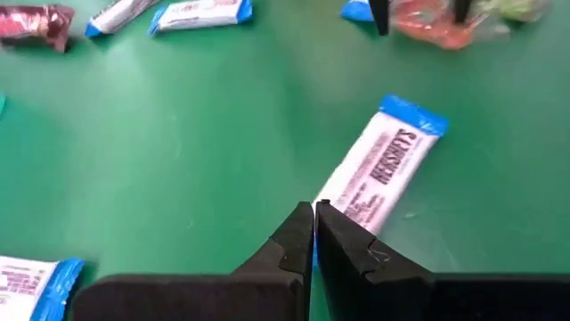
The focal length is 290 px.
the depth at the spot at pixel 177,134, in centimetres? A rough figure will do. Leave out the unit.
18
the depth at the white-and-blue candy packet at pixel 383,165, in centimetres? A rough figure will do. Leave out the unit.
13
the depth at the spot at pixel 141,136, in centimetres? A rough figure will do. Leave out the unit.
19
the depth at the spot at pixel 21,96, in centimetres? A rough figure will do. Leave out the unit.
24
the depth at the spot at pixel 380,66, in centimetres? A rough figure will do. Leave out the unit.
17
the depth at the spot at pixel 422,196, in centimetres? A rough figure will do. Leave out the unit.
13
